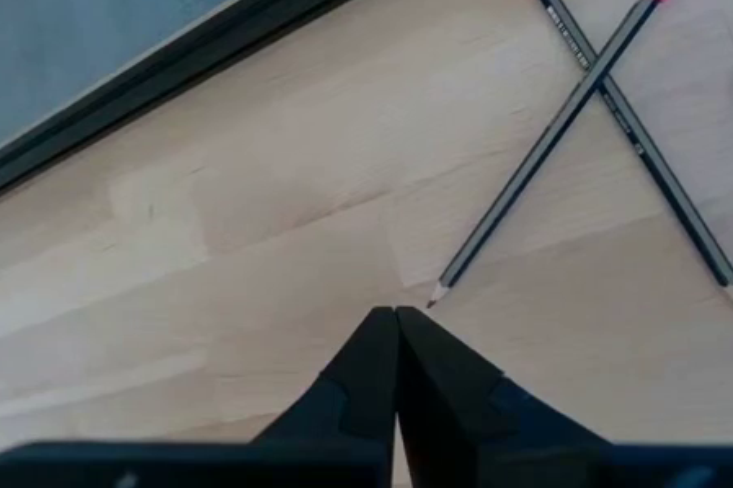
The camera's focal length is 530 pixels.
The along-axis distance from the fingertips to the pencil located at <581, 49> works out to 13.7cm.
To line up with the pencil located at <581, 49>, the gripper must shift right.
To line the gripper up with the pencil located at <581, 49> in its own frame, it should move 8.7cm to the right and 5.1cm up.
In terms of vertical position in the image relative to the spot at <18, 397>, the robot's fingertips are further up.
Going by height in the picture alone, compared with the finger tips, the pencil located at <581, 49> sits higher.
